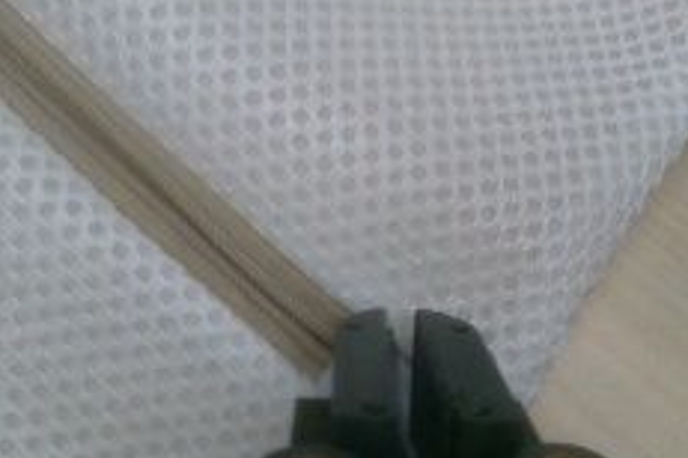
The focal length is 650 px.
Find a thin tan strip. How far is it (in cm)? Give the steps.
Pixel: (114, 144)
Edges: (84, 176), (136, 119)
Size in pixels = √((136 − 84)² + (176 − 119)²) = 77 px
Physical size ≈ 1.2 cm
Depth = focal length × physical size ÷ size in pixels = 650 × 1.2 ÷ 77 = 10.1 cm
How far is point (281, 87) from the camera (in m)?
0.101
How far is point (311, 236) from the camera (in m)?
0.100
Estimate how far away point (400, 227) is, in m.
0.099
